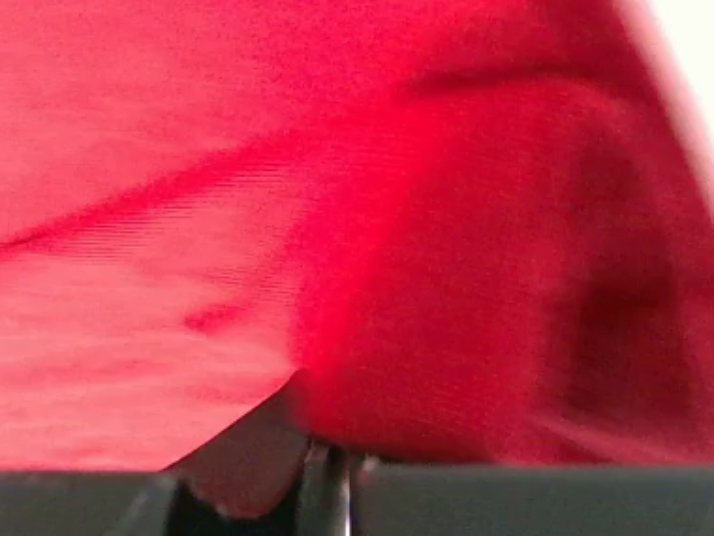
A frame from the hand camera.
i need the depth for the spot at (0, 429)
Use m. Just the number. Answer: 0.249
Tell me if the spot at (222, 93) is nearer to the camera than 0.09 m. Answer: No.
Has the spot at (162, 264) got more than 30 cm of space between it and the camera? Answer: No.
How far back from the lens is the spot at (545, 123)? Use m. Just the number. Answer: 0.101
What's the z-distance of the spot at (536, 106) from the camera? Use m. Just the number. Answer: 0.101
